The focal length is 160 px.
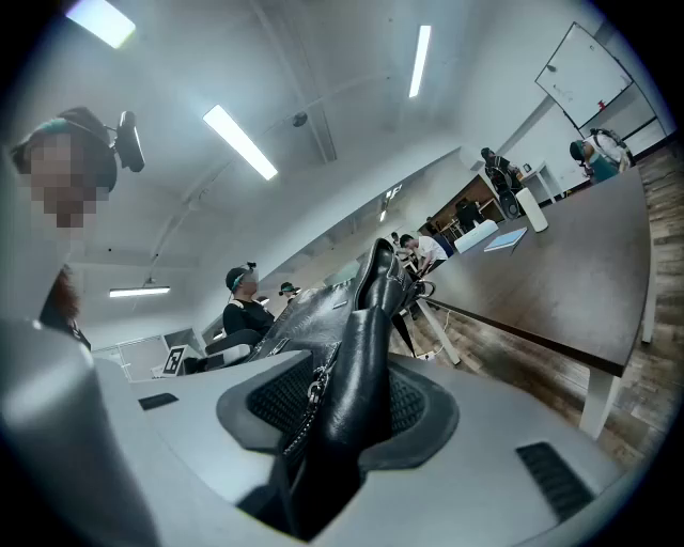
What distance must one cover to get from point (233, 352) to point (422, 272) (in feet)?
8.751

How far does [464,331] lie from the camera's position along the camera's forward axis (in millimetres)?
1296

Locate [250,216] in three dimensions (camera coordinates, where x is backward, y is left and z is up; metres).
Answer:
(-3.309, 2.060, 1.256)

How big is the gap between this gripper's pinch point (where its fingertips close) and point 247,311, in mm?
1111

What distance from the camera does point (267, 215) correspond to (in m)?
3.268

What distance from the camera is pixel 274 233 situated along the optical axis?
3.253 metres

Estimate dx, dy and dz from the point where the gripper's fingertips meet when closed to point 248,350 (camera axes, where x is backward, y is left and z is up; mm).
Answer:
(-106, 134, -68)

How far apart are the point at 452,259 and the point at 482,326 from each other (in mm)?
746

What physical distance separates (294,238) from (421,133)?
3790 millimetres

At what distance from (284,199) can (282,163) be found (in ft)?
2.416

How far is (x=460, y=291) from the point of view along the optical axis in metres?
0.555

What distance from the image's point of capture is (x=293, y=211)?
10.494 ft

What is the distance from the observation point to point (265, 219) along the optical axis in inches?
128.98

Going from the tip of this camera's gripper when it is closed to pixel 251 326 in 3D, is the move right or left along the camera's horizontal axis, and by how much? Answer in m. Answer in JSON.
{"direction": "left", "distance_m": 0.592}

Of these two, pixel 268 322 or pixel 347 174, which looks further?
pixel 347 174

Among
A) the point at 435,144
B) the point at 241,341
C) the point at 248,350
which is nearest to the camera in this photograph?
the point at 248,350

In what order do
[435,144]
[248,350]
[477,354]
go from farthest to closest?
1. [435,144]
2. [477,354]
3. [248,350]

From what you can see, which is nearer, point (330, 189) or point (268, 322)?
point (268, 322)

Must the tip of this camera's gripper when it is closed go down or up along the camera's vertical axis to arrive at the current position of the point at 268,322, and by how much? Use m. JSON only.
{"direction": "down", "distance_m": 0.327}

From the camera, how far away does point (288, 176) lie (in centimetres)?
309.7

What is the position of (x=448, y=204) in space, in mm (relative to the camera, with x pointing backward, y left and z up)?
(-4425, -3452, 2148)

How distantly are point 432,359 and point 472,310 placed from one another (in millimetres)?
1188

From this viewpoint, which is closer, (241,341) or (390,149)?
(241,341)

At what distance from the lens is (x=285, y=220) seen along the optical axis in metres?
3.219

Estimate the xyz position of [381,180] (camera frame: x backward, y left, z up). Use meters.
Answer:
(-2.954, -0.807, 1.841)

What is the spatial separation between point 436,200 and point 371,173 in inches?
131.28

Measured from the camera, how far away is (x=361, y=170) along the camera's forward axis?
3018 millimetres
